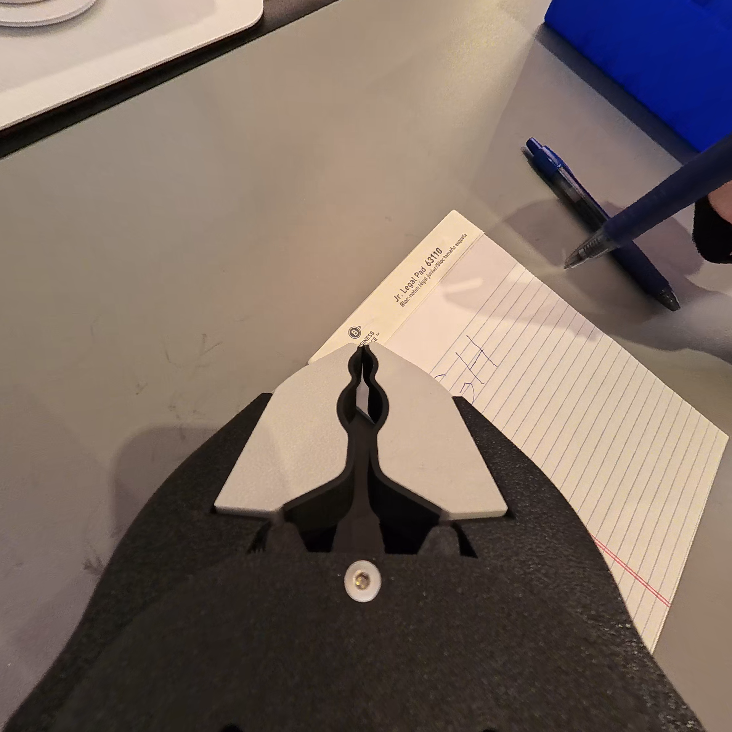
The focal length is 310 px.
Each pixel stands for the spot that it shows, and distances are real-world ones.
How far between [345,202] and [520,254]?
4.31 inches

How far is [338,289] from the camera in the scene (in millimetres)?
160

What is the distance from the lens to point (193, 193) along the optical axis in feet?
0.524

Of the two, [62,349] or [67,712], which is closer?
[67,712]

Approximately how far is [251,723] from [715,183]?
160 millimetres

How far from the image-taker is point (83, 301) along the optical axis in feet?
0.451

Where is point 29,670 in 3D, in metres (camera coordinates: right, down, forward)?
(-0.114, 0.104, 0.105)

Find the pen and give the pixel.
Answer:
(649,210)

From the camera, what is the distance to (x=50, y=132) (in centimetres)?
15.4

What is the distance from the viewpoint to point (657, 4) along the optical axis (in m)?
0.205

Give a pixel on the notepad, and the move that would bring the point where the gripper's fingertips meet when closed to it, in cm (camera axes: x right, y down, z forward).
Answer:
(400, 295), offset (1.9, -3.0, 2.1)

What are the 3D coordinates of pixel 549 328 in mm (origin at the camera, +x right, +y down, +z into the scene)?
(105, -21, 176)

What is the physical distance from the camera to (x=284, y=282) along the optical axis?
0.512ft

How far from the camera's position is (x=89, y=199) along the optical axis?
149 mm

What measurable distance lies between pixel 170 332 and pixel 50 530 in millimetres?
86

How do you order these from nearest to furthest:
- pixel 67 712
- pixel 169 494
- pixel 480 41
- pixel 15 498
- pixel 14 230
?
pixel 67 712, pixel 169 494, pixel 15 498, pixel 14 230, pixel 480 41

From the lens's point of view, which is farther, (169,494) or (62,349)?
(62,349)

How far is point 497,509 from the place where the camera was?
0.213ft

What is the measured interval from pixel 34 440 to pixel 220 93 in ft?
0.661
